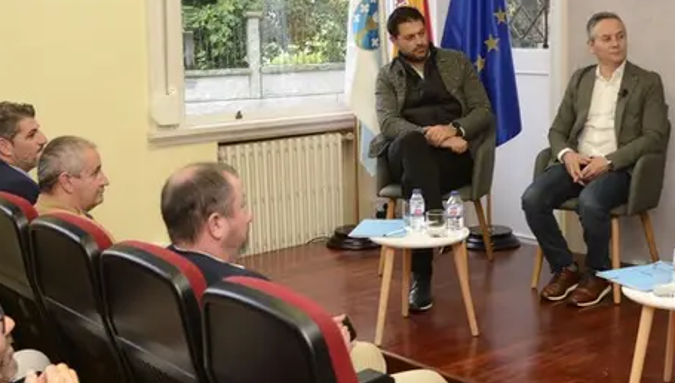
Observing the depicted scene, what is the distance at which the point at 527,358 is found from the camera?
12.3 feet

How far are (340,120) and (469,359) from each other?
2477 millimetres

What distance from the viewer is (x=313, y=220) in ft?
19.4

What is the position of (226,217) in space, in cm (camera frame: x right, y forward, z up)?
(-27, 254, -6)

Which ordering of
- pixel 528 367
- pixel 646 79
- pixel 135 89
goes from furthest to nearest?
pixel 135 89 → pixel 646 79 → pixel 528 367

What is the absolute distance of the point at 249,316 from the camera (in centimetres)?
186

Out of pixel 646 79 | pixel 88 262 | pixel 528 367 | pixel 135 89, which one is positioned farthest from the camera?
pixel 135 89

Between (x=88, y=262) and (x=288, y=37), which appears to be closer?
(x=88, y=262)

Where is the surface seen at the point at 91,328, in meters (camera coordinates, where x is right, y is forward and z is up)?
(-0.58, 2.54, -0.33)

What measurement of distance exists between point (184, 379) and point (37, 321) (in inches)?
37.2

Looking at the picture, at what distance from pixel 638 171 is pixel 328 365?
2.84 m

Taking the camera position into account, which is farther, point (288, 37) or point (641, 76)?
point (288, 37)

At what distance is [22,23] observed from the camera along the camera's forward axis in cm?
484

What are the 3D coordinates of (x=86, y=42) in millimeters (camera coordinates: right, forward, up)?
(-1197, 5032, 721)

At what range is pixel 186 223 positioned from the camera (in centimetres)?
255

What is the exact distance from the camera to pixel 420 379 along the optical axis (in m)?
2.60

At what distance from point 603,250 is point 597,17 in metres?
1.05

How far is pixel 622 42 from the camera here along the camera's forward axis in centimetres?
445

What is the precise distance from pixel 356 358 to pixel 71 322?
0.74 metres

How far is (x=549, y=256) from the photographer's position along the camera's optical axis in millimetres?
4456

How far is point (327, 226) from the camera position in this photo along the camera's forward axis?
19.7 feet

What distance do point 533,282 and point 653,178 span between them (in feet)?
2.38

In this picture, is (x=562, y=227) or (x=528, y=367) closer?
(x=528, y=367)
